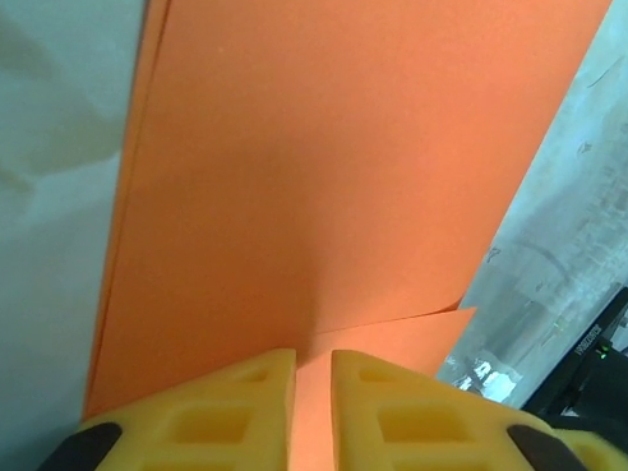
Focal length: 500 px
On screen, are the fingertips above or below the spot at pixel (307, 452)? above
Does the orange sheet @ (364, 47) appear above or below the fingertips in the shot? above
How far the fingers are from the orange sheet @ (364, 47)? 60mm
